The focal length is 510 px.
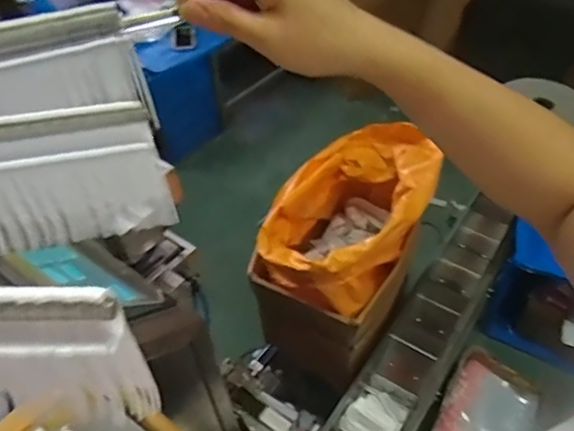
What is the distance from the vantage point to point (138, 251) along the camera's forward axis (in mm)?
915

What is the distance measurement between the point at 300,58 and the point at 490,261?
1202mm

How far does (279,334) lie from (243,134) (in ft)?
3.760

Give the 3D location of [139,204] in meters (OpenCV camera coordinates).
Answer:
(-0.078, -0.006, 0.289)

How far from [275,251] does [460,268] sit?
2.116 feet

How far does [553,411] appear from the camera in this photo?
1.279 m

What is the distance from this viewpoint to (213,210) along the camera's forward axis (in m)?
1.871

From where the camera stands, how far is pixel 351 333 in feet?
3.553

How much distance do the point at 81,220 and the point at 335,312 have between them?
823mm

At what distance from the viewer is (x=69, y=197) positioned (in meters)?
0.281

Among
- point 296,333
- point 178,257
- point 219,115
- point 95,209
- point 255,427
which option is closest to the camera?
point 95,209

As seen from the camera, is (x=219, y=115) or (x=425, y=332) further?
(x=219, y=115)

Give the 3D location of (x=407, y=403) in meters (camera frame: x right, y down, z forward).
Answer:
(0.279, 0.435, 1.168)

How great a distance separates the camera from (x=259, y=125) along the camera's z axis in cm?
221.5

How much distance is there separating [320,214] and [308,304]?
1.015ft

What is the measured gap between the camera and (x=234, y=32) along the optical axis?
0.332 meters

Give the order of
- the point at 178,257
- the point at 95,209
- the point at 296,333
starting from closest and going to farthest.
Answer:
the point at 95,209 < the point at 178,257 < the point at 296,333

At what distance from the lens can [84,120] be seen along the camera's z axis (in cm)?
25.3

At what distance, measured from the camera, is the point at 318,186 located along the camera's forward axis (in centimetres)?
126.4

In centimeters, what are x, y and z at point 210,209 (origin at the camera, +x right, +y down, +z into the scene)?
(-26.6, -2.1, 187.0)

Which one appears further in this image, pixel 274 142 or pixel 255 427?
pixel 274 142

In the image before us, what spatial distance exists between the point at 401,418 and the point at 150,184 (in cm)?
99.8

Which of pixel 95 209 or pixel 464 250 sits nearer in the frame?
pixel 95 209
